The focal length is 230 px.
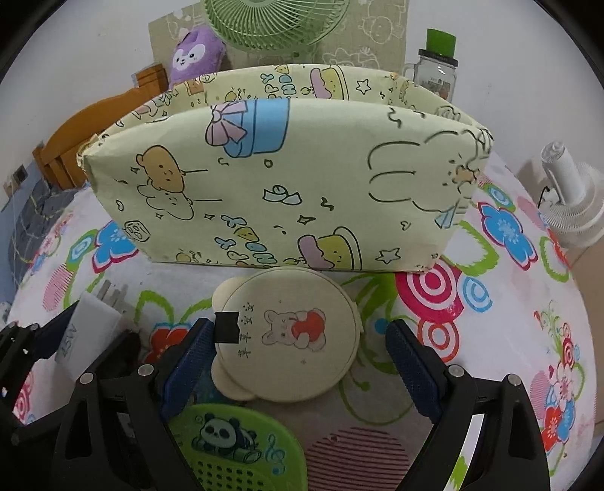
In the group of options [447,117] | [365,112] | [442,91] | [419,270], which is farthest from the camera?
[442,91]

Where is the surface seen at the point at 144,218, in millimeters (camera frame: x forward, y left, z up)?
(105, 85, 22)

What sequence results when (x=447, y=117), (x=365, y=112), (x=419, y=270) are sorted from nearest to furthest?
(x=365, y=112) → (x=447, y=117) → (x=419, y=270)

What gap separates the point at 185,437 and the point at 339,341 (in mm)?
91

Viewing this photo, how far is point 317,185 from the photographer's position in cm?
8.3

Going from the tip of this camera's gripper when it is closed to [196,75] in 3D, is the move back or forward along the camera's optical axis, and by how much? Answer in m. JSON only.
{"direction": "forward", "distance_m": 0.188}

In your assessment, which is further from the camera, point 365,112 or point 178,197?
point 178,197

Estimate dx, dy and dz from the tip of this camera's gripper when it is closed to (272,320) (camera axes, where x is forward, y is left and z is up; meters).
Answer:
(-0.017, 0.015, 0.006)

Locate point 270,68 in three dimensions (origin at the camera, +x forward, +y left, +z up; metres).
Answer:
(0.152, 0.027, 0.168)

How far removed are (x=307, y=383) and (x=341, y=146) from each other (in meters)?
0.098

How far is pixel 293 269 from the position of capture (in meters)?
0.130

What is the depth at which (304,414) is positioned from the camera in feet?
0.301

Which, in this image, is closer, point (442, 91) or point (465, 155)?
point (465, 155)

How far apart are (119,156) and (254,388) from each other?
11.9 centimetres

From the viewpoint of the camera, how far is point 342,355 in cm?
10.3

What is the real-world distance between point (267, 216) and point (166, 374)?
7.6cm

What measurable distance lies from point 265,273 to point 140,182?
82 mm

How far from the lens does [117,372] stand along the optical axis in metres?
0.080

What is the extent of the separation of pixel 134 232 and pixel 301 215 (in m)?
0.103

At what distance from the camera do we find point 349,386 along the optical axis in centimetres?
9.9

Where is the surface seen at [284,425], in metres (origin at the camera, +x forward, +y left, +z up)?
(0.089, 0.007, -0.078)

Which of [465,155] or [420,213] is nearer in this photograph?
[465,155]

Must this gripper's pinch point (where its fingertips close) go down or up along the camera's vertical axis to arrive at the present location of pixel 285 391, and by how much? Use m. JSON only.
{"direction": "down", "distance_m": 0.024}

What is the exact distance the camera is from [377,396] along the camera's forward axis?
0.095m

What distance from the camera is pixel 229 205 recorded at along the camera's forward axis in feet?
0.308

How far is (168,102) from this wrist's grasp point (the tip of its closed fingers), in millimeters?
192

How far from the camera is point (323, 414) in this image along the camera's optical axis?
0.092m
